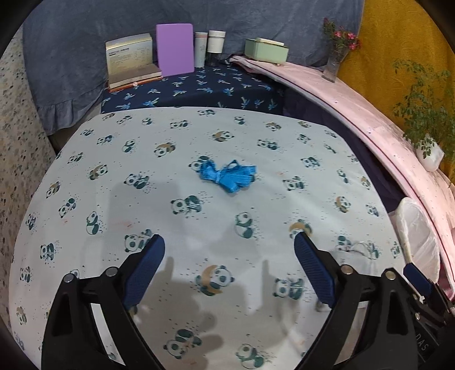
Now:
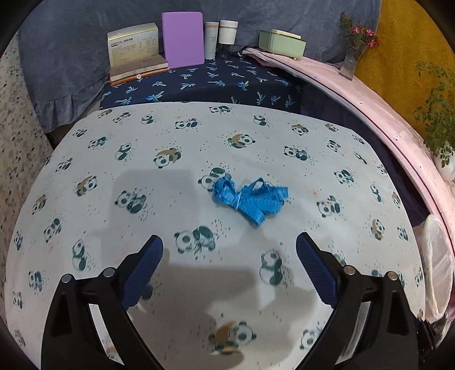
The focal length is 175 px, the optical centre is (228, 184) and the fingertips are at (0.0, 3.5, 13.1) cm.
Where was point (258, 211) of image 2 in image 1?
[232, 183]
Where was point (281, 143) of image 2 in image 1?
[256, 137]
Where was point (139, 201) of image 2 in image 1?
[143, 180]
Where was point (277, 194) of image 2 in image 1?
[247, 170]
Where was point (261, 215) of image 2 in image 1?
[235, 186]
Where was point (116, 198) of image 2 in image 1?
[125, 179]
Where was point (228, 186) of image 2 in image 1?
[211, 166]
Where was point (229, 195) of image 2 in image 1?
[212, 173]
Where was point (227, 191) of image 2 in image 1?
[210, 170]
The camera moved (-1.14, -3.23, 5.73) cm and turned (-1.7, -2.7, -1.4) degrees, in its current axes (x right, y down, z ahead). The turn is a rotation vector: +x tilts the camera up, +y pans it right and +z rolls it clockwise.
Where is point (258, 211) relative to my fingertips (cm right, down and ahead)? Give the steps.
In image 1: (232, 183)
Lens distortion: small
Without the rotation = (232, 183) rotated by (1.7, 2.7, 1.4) degrees = (240, 178)
Disparity in y = 178 − 211 = -33 px
Pixels from centre = 178 − 184 = -6 px
Depth = (focal length × move down − pixels from centre × move ahead) ÷ disparity = (175 × (-3.23) − (-6) × 5.73) ÷ (-33) = (-565.25 − (-34.38)) ÷ (-33) = -530.87 ÷ (-33) = 16.1 cm
Right of the camera = (x − centre x) × depth ÷ focal length = (258 − 228) × 16.1 ÷ 175 = 2.8 cm
Down from the camera = (y − centre y) × depth ÷ focal length = (211 − 184) × 16.1 ÷ 175 = 2.5 cm
Offset = (right, down, depth) − fingertips = (2.8, 2.5, 16.1) − (0.0, 3.5, 13.1) = (2.8, -1.0, 3.0) cm
Between the fingers? no
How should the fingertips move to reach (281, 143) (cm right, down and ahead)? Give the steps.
In image 1: (256, 137)
Lens distortion: too large to triangulate
Depth by eye ≈ 24.0 cm
Right of the camera ≈ 7.7 cm
Down from the camera ≈ -5.9 cm
Offset = (right, down, depth) − fingertips = (7.7, -5.9, 24.0) − (0.0, 3.5, 13.1) = (7.7, -9.4, 10.9) cm
Between the fingers? no
